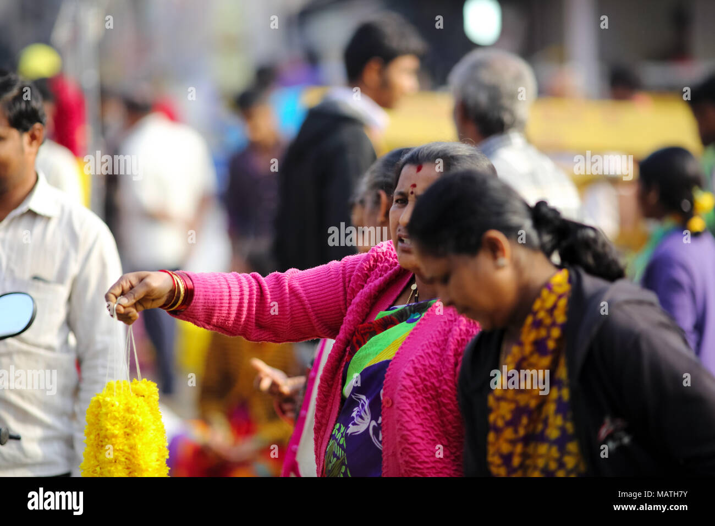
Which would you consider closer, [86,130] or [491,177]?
[491,177]

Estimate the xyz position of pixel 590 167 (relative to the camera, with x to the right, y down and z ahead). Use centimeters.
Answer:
(196, -80, 1575)

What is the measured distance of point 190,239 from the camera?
1491 centimetres

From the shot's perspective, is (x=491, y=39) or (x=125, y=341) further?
(x=491, y=39)

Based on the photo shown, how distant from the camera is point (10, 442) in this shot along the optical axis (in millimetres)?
5781

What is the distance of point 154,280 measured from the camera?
4.65 meters

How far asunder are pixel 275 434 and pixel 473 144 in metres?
4.39

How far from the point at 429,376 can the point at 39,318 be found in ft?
6.81

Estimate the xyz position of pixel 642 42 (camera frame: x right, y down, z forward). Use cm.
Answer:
(395, -306, 2592)

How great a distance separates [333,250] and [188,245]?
700 cm

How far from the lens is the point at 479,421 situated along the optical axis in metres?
3.86

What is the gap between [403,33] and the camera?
9.23m

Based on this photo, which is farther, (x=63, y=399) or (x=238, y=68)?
(x=238, y=68)

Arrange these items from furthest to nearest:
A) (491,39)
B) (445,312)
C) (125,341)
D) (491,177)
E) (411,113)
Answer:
(491,39) → (411,113) → (125,341) → (445,312) → (491,177)

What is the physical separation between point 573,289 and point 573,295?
2 cm

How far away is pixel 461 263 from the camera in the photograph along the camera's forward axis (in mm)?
3654

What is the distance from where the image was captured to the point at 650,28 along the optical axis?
1022 inches

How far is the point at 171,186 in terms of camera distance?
14.8 metres

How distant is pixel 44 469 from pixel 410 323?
5.53 feet

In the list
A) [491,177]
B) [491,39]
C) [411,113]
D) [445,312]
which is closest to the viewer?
[491,177]

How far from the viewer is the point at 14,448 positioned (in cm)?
577

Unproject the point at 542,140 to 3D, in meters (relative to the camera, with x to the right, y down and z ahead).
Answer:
(1.54, -1.02, 15.58)

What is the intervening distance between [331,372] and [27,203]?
1.52 metres
